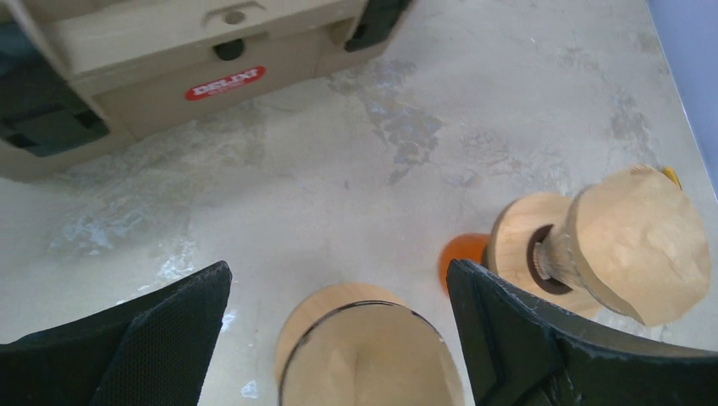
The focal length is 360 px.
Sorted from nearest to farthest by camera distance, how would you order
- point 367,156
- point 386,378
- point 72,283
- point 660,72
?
1. point 386,378
2. point 72,283
3. point 367,156
4. point 660,72

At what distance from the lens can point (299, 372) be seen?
20.0cm

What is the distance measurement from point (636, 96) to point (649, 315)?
1.755 feet

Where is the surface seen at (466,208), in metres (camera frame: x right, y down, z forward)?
(0.129, 0.003, 0.464)

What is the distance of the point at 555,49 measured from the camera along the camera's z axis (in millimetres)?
571

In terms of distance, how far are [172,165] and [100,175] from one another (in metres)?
0.065

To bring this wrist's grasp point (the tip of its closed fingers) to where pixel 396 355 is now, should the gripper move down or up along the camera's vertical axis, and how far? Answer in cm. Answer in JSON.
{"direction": "down", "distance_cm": 6.4}

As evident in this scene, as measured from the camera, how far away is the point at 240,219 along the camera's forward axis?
381mm

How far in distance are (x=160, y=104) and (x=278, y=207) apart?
14.8cm

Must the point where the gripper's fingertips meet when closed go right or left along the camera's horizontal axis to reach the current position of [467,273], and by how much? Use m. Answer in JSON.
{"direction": "right", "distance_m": 0.044}

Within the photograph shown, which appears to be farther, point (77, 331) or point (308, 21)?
point (308, 21)

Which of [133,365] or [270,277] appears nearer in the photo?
[133,365]

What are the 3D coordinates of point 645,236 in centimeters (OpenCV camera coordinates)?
(18.3, 2.0, 23.5)

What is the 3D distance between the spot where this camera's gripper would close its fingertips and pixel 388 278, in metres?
0.275

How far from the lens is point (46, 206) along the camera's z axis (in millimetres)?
334

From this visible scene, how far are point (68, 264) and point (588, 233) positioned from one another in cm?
42.8

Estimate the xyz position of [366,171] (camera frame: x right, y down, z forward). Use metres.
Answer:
(0.002, -0.042, 0.434)

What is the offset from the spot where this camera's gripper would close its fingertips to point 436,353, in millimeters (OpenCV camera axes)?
(51, 64, 70)

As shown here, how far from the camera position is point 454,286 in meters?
0.141

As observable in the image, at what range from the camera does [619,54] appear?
0.613m

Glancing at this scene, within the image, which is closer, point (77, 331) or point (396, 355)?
point (77, 331)

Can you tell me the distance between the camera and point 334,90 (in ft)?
1.457

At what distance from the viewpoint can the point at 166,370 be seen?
9.5 centimetres

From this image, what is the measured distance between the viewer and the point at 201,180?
1.241 ft

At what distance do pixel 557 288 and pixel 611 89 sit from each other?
454 millimetres

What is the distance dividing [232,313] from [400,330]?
8.38 inches

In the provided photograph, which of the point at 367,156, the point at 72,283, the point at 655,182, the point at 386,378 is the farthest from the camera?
the point at 367,156
